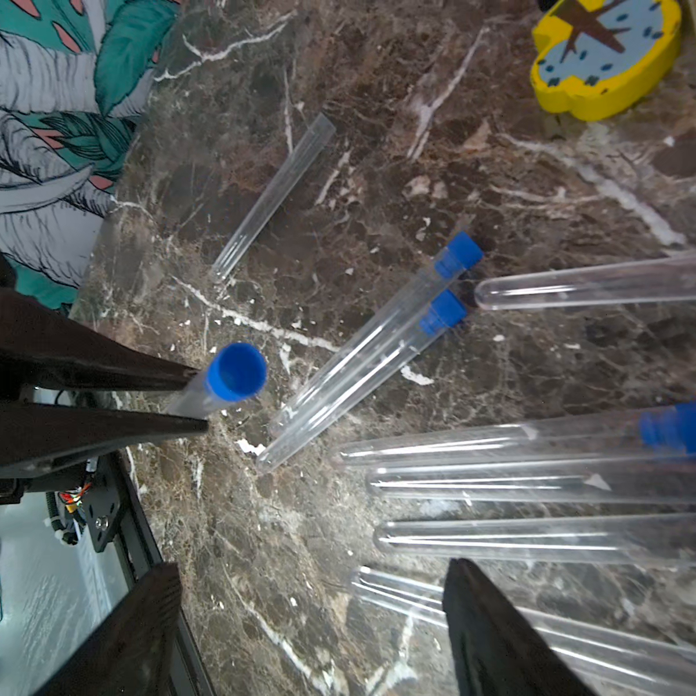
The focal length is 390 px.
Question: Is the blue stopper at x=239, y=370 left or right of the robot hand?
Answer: left

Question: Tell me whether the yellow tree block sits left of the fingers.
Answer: no

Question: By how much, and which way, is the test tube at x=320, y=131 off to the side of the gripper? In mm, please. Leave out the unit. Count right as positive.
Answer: 8

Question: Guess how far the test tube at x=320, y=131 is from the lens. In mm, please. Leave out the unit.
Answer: 275

